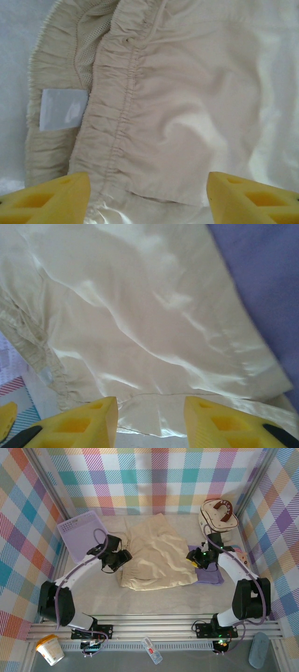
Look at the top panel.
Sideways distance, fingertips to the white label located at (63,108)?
left: 0.080 m
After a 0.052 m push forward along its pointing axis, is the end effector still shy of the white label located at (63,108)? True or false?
true
